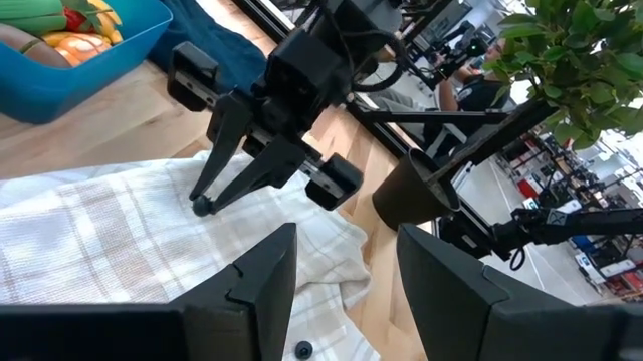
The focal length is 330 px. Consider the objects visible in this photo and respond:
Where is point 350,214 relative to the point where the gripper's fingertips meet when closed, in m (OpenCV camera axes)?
(0.029, 0.026, 0.369)

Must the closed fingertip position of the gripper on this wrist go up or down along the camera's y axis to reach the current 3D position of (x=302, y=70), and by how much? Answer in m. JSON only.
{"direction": "up", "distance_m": 0.100}

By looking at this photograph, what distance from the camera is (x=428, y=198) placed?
18.59 inches

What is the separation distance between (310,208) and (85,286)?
0.788ft

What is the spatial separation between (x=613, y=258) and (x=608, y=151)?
2181mm

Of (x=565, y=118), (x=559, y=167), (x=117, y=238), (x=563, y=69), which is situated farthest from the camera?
(x=559, y=167)

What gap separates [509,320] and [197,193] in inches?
8.33

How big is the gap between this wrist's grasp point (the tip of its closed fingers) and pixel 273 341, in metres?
0.045

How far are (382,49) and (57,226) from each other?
27.1 centimetres

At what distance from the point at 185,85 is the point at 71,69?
7.6 centimetres

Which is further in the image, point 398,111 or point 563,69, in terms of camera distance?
point 398,111

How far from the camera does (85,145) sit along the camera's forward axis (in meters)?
0.269

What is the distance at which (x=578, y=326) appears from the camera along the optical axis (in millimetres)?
42

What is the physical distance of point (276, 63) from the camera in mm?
236

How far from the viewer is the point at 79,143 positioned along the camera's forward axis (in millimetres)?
267

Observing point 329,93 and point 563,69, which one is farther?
point 563,69

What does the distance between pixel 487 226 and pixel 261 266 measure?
35.04 inches

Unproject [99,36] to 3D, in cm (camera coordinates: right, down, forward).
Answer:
(-22.2, -14.7, 32.0)

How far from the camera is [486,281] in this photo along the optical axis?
0.067 m

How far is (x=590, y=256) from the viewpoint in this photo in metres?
4.883

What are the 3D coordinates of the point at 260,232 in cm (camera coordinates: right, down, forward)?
(-6.1, 4.8, 31.9)

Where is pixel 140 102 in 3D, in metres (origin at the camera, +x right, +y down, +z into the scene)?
(-0.191, -0.084, 0.336)

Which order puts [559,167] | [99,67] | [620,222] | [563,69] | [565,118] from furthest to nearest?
1. [559,167]
2. [620,222]
3. [565,118]
4. [563,69]
5. [99,67]

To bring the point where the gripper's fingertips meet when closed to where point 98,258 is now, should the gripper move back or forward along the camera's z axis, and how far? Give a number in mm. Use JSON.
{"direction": "forward", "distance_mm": 96}

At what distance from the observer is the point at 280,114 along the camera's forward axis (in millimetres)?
265

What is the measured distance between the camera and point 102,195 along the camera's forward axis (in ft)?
0.738
